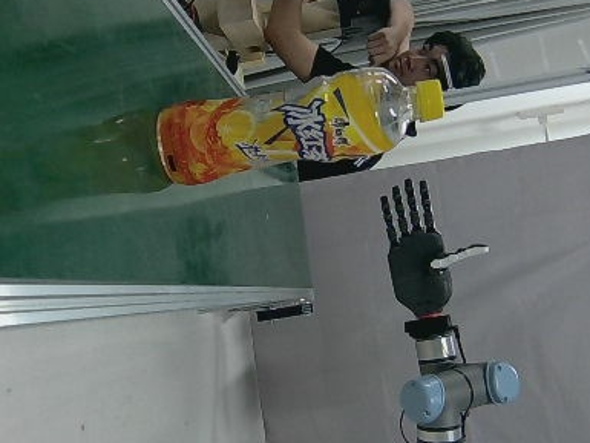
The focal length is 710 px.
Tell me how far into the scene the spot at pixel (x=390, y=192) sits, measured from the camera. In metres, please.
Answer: approximately 1.69 m
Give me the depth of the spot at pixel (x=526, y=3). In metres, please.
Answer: approximately 2.91 m
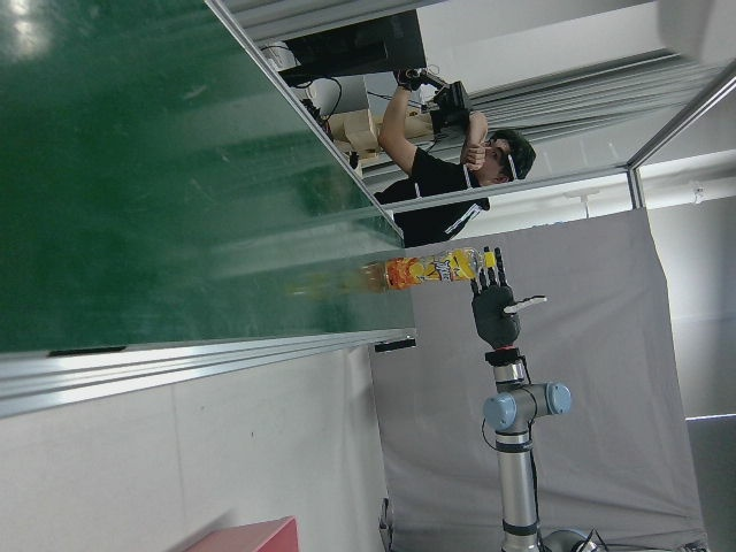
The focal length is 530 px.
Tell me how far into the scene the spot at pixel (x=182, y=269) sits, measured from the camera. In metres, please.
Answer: approximately 0.30 m
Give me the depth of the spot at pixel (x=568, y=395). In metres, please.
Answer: approximately 1.25 m
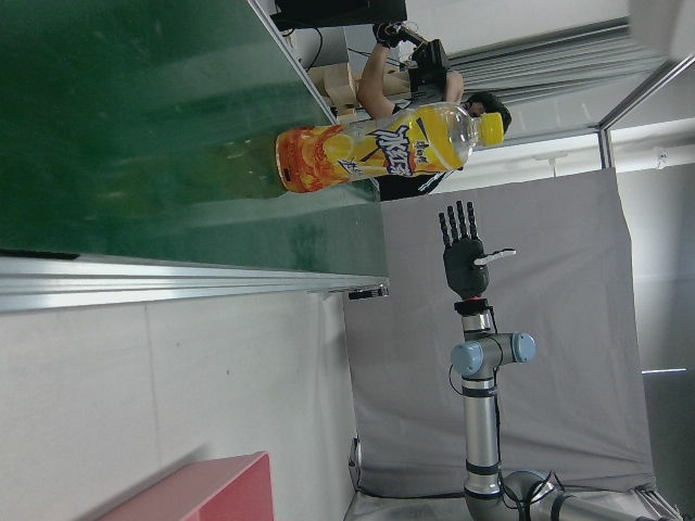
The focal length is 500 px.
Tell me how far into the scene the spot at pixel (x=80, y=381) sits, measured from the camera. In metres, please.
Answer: approximately 0.48 m
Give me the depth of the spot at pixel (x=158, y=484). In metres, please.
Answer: approximately 0.57 m
